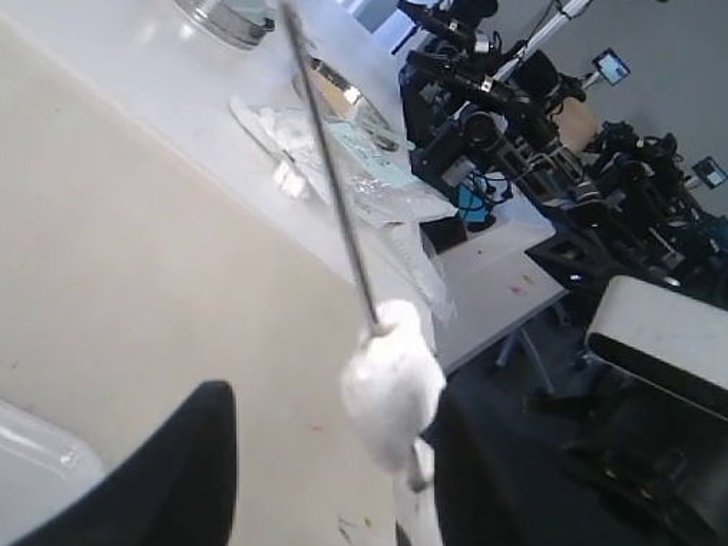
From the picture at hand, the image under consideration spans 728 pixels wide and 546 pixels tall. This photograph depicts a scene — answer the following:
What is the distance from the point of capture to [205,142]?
75.9 centimetres

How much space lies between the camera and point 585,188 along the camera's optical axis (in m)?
1.397

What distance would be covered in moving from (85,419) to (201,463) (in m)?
0.357

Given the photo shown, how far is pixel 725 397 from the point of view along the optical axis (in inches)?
10.38

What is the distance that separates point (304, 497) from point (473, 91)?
99.2 cm

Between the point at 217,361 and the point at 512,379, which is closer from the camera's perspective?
the point at 217,361

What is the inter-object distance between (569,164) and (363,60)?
64.0 centimetres

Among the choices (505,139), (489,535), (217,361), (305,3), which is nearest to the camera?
(489,535)

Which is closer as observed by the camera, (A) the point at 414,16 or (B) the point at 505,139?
(B) the point at 505,139

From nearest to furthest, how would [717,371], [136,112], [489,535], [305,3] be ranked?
[489,535]
[717,371]
[136,112]
[305,3]

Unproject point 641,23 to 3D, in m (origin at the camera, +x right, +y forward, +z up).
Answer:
(2.167, 5.601, 1.957)

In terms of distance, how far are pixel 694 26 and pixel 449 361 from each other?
16.248ft

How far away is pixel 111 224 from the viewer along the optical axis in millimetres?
551

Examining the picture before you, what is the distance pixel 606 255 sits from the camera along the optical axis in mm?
1695

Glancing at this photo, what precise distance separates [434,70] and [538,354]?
96.27 inches

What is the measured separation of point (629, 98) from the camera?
580.0 cm

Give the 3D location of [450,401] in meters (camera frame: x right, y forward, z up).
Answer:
(0.013, 0.110, -0.020)

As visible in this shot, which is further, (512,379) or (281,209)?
(512,379)

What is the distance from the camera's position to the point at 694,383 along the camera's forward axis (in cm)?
27.0

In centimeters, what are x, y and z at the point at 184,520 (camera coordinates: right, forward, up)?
(-2.1, 8.4, -2.9)

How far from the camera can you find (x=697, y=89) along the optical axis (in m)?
5.649

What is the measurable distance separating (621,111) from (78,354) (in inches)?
237.16

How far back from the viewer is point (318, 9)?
1772 mm
